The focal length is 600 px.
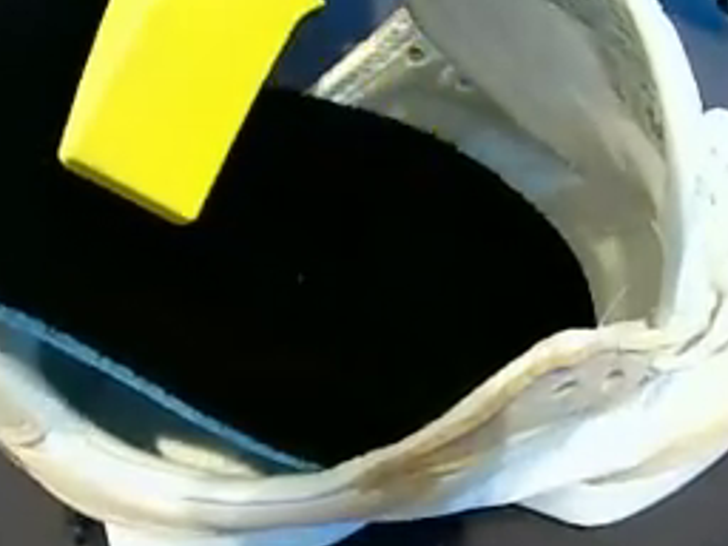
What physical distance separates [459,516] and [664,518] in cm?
7.5

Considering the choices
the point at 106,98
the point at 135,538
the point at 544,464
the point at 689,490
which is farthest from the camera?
the point at 689,490

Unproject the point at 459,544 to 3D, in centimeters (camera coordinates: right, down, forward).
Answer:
(3.1, 8.6, 17.6)

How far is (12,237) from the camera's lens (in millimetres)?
64

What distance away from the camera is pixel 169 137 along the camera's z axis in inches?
2.68

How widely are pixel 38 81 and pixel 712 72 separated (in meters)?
0.369

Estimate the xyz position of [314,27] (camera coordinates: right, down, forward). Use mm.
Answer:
(-27, -138, 315)

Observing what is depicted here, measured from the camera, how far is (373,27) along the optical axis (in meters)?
0.316

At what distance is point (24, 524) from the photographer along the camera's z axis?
175 millimetres

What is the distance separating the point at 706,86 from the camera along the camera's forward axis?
0.306m

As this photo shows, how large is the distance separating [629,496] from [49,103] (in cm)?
18.6

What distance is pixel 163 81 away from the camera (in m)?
0.067

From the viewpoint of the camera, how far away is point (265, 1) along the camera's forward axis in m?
0.074

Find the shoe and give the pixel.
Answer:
(649,268)

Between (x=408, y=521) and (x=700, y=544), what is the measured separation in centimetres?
10.8

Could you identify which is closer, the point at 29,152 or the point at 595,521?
the point at 29,152

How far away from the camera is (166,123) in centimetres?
6.8
